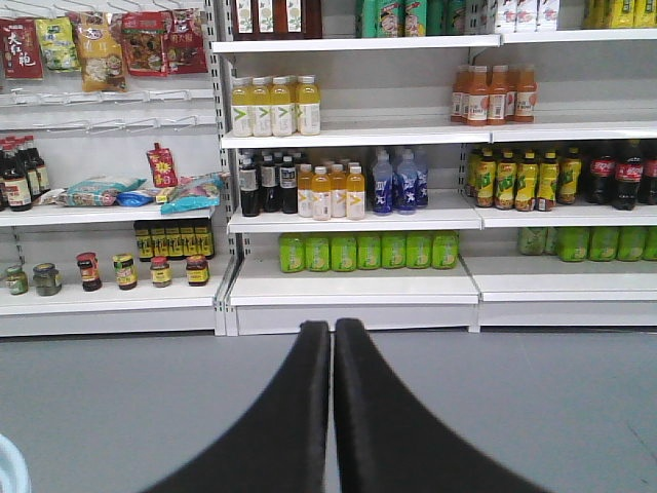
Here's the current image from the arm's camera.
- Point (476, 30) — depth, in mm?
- Roughly 1761 millimetres
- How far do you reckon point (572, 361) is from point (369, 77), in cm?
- Roughly 121.8 centimetres
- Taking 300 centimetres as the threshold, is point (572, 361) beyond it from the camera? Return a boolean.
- False
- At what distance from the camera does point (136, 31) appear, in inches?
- Roughly 72.7 inches
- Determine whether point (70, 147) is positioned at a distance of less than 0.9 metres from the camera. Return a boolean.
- False
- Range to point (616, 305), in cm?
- Roughly 179.3 centimetres
